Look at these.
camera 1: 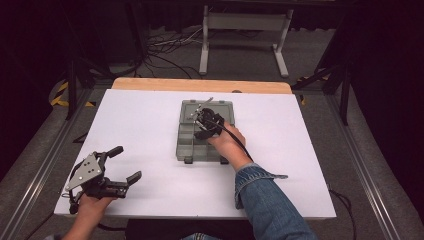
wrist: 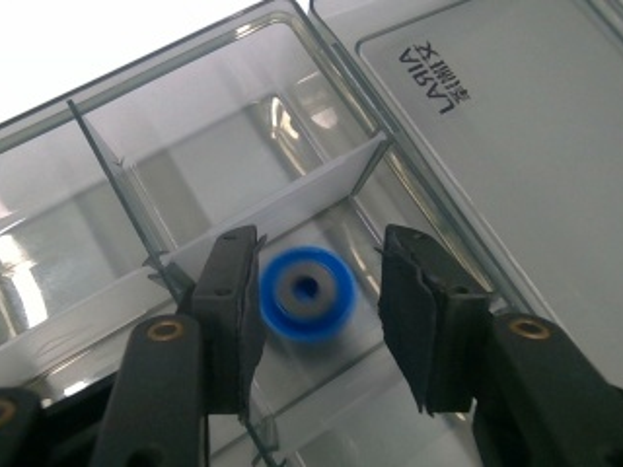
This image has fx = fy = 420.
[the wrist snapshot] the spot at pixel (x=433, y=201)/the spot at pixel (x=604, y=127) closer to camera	The spot at pixel (x=433, y=201).
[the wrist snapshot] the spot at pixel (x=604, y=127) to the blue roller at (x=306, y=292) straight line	5.0 in.
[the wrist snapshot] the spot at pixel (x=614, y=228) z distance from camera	5.9 in.
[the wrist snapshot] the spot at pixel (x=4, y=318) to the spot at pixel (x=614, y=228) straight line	7.9 in.
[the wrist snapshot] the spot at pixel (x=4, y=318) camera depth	4.8 in.
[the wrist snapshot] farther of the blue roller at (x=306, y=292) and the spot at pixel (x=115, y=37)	The spot at pixel (x=115, y=37).
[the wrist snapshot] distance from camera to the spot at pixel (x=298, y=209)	4.8 in.
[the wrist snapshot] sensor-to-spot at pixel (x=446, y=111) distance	5.8 in.
